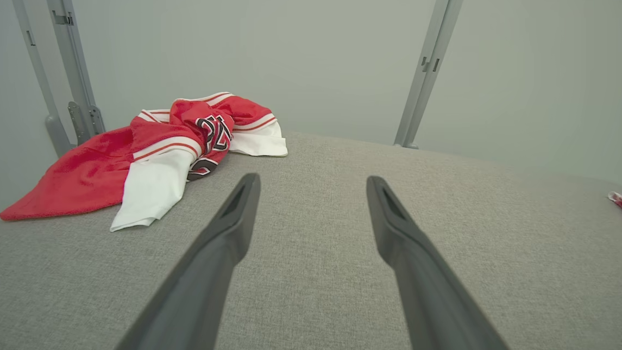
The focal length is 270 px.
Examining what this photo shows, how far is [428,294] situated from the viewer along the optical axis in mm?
61

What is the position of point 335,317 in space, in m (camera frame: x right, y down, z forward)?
(0.019, 0.110, 0.206)

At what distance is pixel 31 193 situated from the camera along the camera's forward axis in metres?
0.264

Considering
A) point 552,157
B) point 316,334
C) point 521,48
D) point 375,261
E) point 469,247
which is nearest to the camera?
point 316,334

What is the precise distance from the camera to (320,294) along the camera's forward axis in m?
0.219

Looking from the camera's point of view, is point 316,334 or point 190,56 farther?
point 190,56

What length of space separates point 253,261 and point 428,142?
2.452ft

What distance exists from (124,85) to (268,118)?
0.595 metres

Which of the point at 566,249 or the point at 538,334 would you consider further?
the point at 566,249

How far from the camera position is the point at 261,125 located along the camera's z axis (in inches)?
16.71

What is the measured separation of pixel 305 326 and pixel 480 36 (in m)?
0.795

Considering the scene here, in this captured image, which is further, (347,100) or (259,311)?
(347,100)

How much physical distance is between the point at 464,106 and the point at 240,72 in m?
0.646

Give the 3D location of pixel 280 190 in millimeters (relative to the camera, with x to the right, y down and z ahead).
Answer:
(-37, 18, 319)

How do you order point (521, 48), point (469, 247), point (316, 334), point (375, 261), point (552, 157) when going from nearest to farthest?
point (316, 334)
point (375, 261)
point (469, 247)
point (521, 48)
point (552, 157)

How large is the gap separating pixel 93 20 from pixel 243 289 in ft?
2.811

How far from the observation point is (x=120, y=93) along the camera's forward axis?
2.497 ft

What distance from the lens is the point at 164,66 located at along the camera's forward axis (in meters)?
0.719

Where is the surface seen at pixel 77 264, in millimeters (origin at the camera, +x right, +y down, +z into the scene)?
(-196, 76, 212)

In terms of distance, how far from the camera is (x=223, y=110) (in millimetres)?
400

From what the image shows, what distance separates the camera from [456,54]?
69.1cm

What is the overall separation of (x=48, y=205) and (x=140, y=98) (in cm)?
62.8

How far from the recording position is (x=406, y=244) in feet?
0.241
